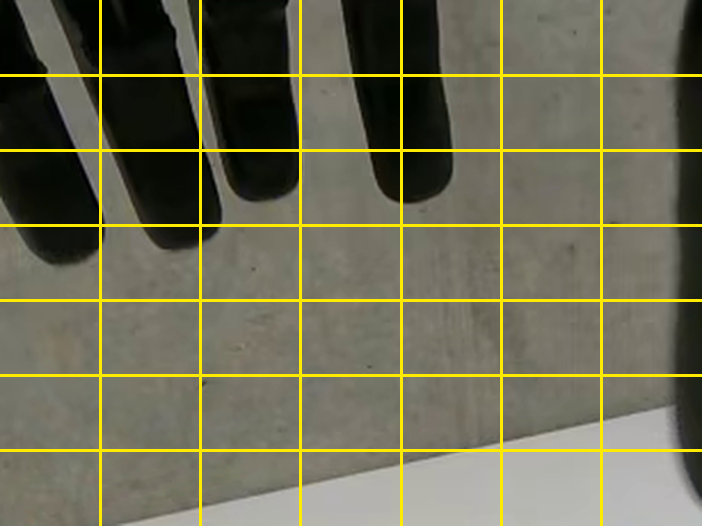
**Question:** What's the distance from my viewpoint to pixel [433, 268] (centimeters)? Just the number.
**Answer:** 70.8

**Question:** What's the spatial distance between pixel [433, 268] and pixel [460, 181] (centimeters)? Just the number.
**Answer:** 7.0

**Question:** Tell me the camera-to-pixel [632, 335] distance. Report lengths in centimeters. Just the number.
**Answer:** 74.9

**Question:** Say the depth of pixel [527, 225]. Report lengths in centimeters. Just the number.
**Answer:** 71.5

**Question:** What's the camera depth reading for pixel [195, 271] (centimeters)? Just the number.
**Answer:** 67.5

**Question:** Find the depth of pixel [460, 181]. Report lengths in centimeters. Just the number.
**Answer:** 70.0

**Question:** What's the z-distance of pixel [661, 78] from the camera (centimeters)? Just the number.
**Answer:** 71.4

